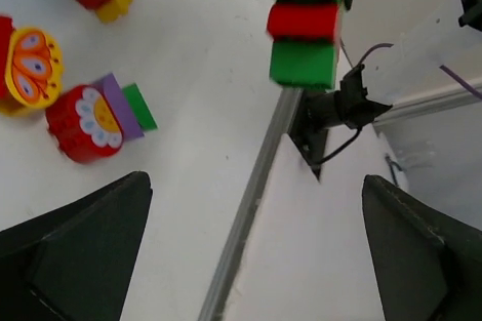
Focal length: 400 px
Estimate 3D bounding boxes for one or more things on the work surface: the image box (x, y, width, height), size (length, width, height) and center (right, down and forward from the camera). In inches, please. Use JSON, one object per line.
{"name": "red flower toy block", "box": [46, 74, 111, 90], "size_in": [3.0, 2.3, 1.2], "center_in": [-4.9, -1.4, 14.0]}

